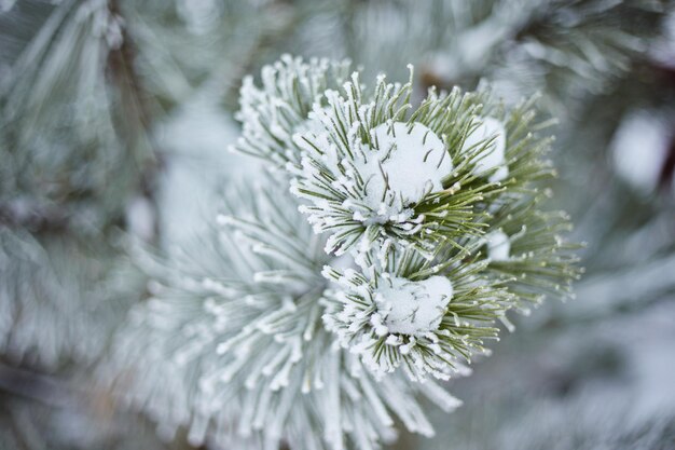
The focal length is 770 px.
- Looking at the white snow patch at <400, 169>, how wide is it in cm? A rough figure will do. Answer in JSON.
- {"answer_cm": 3}
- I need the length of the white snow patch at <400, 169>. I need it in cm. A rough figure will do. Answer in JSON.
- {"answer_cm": 4}
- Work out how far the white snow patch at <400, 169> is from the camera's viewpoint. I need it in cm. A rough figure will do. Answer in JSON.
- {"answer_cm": 25}
